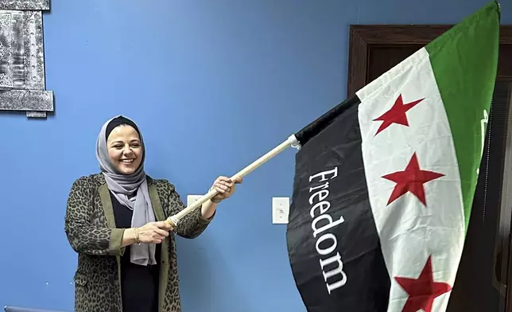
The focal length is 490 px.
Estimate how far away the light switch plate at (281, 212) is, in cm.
195.4
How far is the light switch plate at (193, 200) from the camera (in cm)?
196.3
